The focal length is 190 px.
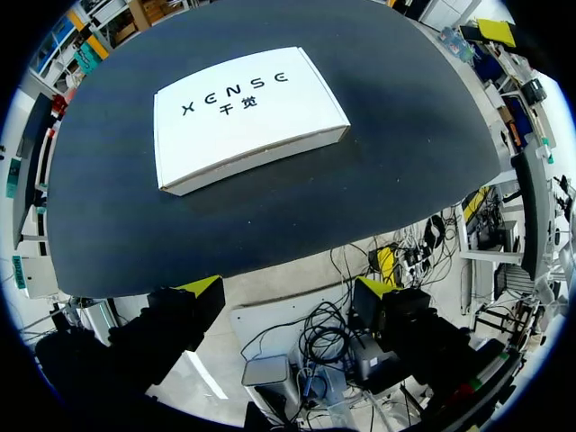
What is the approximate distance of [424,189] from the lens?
8.37 inches

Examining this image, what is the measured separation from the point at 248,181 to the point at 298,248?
0.089m

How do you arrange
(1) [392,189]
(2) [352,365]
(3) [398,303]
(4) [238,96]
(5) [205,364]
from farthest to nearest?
(5) [205,364] → (2) [352,365] → (1) [392,189] → (4) [238,96] → (3) [398,303]

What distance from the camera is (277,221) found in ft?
0.646

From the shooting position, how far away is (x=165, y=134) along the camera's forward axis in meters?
0.159

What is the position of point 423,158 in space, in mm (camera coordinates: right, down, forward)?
(192, -76, 217)

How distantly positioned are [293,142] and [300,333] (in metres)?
0.921

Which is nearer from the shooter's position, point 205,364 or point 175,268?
point 175,268

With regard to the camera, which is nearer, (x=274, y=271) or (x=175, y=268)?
(x=175, y=268)

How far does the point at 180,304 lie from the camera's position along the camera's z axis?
62mm

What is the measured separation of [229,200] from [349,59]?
0.287 metres

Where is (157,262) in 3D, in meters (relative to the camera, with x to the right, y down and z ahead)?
(-0.158, 0.061, 0.183)

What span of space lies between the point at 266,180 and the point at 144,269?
19.2 cm

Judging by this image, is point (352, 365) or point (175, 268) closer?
point (175, 268)

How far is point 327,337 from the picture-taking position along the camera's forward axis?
0.787 meters

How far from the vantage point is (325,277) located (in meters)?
0.895

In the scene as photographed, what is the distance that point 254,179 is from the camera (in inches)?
7.84

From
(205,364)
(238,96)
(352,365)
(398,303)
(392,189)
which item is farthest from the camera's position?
(205,364)

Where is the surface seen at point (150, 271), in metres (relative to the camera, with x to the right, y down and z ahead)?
(-0.171, 0.074, 0.181)

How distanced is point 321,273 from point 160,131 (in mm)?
888

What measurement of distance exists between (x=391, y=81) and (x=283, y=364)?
108.9cm

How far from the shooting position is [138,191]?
0.189 metres

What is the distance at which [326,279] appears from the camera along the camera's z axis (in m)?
0.894
